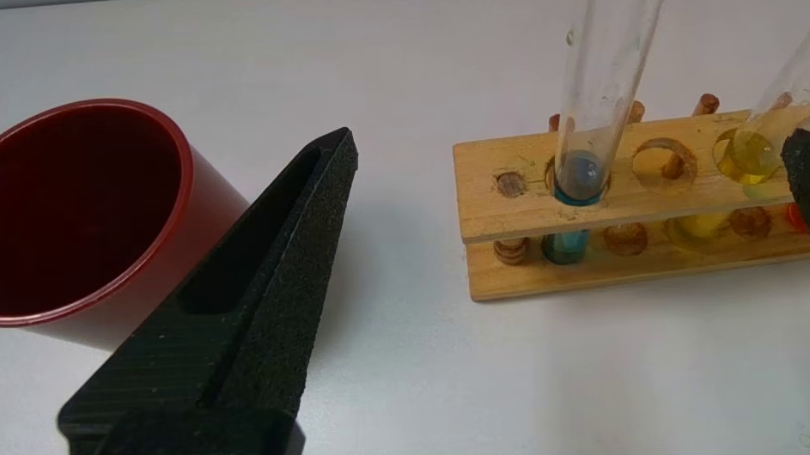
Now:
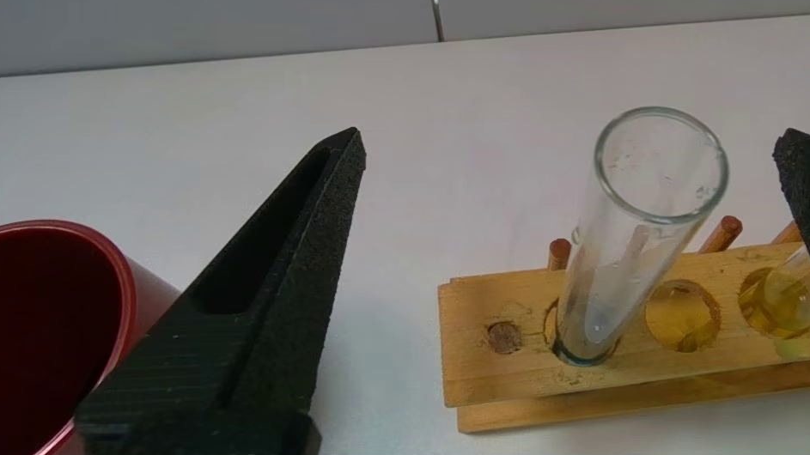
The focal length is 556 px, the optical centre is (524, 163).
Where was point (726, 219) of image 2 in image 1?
[705, 96]
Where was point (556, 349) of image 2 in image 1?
[555, 194]
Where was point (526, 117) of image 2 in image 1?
[526, 35]
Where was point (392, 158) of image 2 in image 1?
[403, 73]
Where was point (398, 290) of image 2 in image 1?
[413, 186]
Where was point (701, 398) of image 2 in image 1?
[686, 267]
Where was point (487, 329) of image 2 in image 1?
[496, 178]
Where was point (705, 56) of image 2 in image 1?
out of view
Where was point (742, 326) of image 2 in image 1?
[715, 173]
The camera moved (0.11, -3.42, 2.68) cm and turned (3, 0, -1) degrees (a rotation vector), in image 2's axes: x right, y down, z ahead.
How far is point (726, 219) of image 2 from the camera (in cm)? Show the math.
In image 1: (705, 96)
Lens distortion: small
With the camera's turn undone = (705, 96) rotated by (-3, 0, 1) degrees = (705, 129)
Disparity in y = 129 − 219 = -90 px
Pixels from centre = 129 − 163 = -34 px
Depth = (focal length × move down − pixels from centre × move ahead) / disparity = (556 × (-3.42) − (-34) × 2.68) / (-90) = (-1901.52 − (-91.12)) / (-90) = -1810.4 / (-90) = 20.1 cm
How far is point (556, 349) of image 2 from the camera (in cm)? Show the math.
In image 1: (555, 194)
Lens distortion: small
With the camera's turn undone = (555, 194) rotated by (-3, 0, 1) degrees = (554, 224)
Disparity in y = 224 − 349 = -125 px
Pixels from centre = 224 − 163 = 61 px
Depth = (focal length × move down − pixels from centre × move ahead) / disparity = (556 × (-3.42) − 61 × 2.68) / (-125) = (-1901.52 − 163.48) / (-125) = -2065 / (-125) = 16.5 cm
